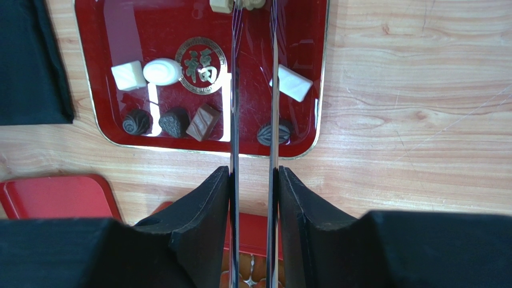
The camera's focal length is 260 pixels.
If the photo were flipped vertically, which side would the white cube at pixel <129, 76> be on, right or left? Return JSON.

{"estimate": "left"}

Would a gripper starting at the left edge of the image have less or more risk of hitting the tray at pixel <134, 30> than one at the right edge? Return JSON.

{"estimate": "more"}

